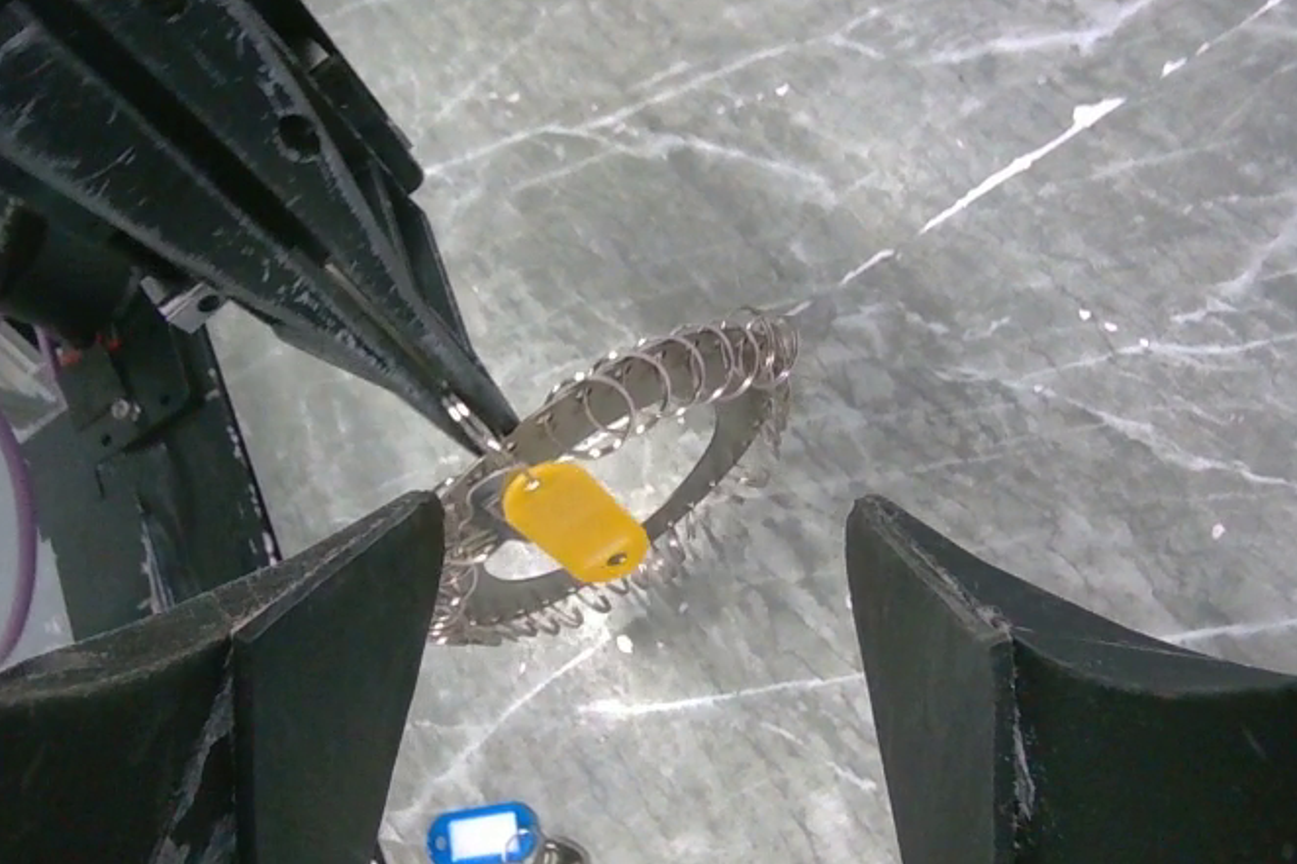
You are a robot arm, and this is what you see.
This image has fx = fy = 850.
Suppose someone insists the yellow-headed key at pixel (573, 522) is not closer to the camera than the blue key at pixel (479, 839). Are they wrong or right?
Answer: wrong
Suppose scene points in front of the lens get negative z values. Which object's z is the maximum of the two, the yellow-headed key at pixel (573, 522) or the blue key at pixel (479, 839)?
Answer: the yellow-headed key
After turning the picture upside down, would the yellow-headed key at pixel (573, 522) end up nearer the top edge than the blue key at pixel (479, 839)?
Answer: no
